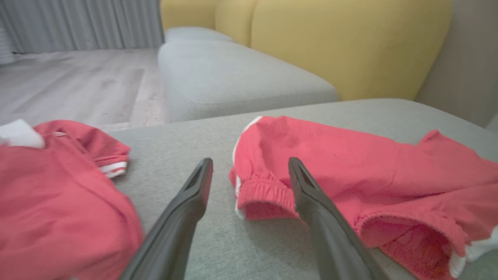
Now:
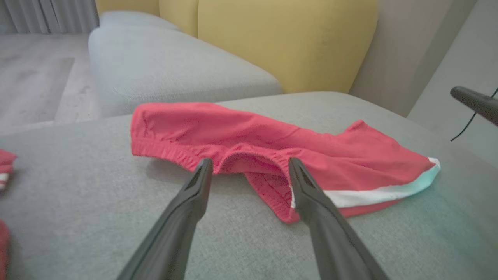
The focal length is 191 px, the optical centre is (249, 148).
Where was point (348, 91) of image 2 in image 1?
[413, 97]
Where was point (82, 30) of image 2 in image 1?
[150, 45]
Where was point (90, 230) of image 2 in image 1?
hidden
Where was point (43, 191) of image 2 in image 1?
[153, 178]
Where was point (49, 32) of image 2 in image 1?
[123, 47]
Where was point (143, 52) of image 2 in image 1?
[207, 63]
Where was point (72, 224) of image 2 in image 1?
hidden
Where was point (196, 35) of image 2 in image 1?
[249, 46]
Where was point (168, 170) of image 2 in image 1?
hidden
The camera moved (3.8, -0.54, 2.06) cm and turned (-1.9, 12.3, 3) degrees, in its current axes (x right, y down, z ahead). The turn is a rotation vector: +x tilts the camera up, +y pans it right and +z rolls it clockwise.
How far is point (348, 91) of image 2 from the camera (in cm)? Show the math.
Match in image 1: (413, 97)
Lens distortion: too large to triangulate
Estimated depth ~ 82.1 cm
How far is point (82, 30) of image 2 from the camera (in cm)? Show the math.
Match in image 1: (150, 45)
Lens distortion: too large to triangulate
Estimated depth ~ 246.8 cm
